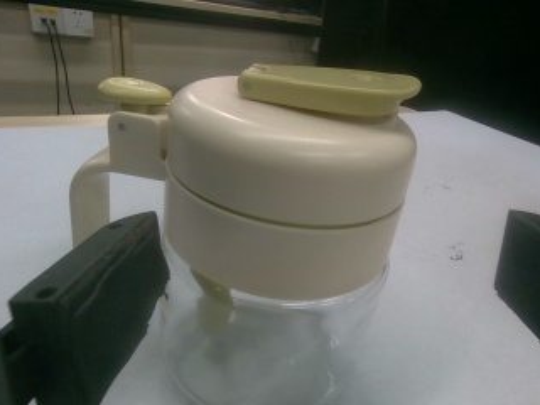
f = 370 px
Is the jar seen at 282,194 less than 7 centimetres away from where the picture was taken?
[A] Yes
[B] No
[B]
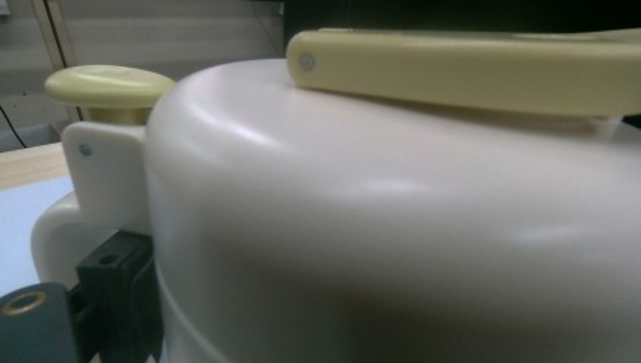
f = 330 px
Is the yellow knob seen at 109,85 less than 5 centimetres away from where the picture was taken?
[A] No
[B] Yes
[A]
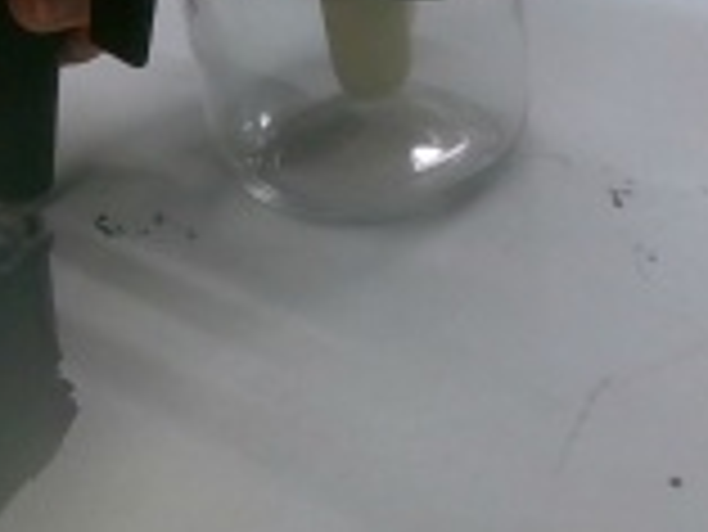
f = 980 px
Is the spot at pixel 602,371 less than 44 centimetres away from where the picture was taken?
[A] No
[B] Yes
[B]
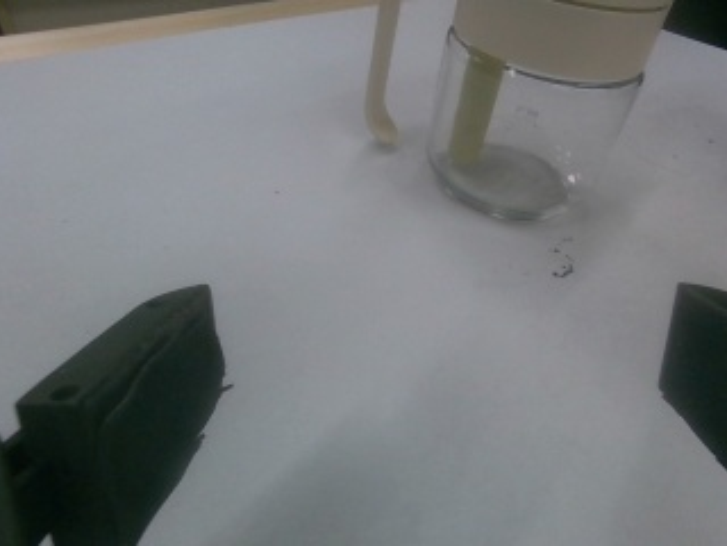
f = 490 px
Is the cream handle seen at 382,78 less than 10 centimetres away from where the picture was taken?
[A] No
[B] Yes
[A]
